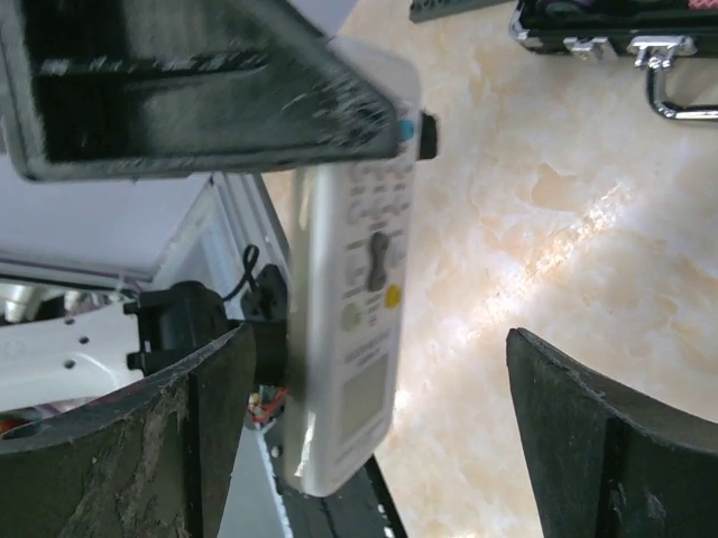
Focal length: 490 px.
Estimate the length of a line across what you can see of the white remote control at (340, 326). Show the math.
Real size ≈ 12.8 cm
Opposite edges: (325, 495), (367, 43)
Size in the image = √((367 − 325)² + (495 − 43)²) = 454 px
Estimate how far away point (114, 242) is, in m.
0.686
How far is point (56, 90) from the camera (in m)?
0.105
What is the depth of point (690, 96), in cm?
27.8
